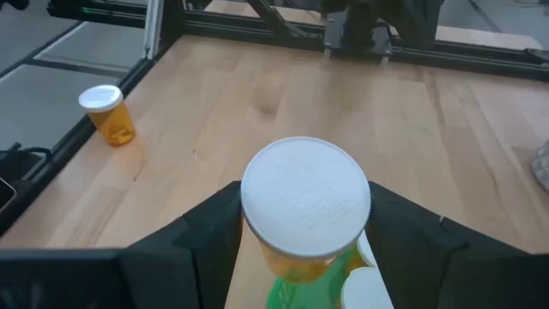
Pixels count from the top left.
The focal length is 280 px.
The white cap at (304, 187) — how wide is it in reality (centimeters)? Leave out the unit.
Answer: 4.4
